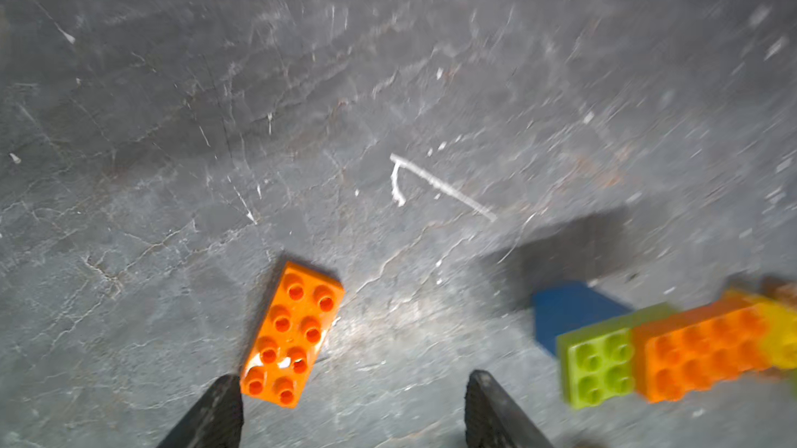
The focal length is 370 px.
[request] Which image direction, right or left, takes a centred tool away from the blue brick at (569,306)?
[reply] left
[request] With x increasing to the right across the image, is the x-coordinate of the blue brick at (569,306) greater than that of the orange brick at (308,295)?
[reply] yes
